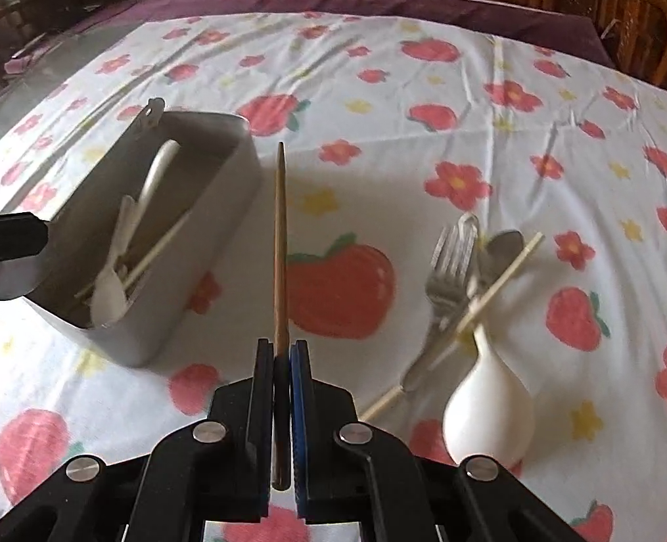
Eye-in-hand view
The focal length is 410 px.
The camera is separated from the tablecloth near <612, 179> by 318 mm.
The point at <536, 150> lies at roughly 342 mm from the camera.
From where the picture was taken, the metal fork near <445, 284> is about 267 mm away.
